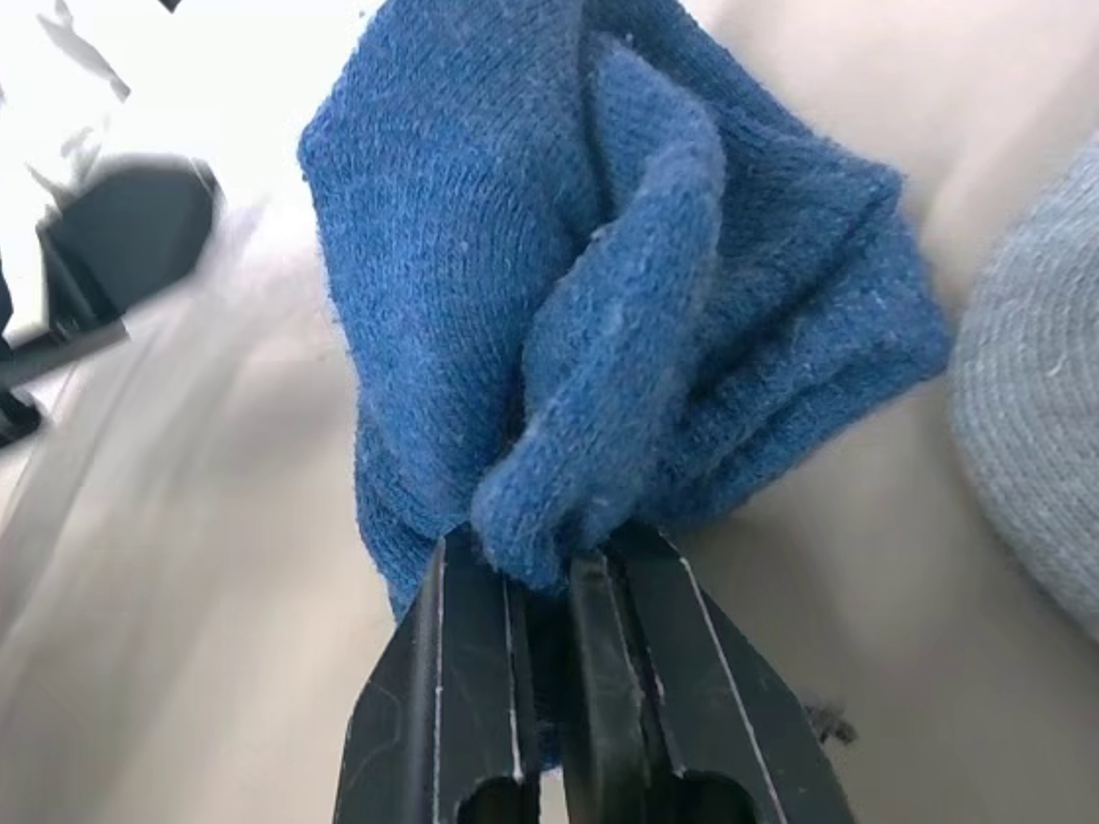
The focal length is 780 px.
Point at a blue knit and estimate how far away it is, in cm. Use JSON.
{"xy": [621, 289], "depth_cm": 7.1}
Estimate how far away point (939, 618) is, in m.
0.083
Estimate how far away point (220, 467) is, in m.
0.212
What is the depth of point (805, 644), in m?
0.092
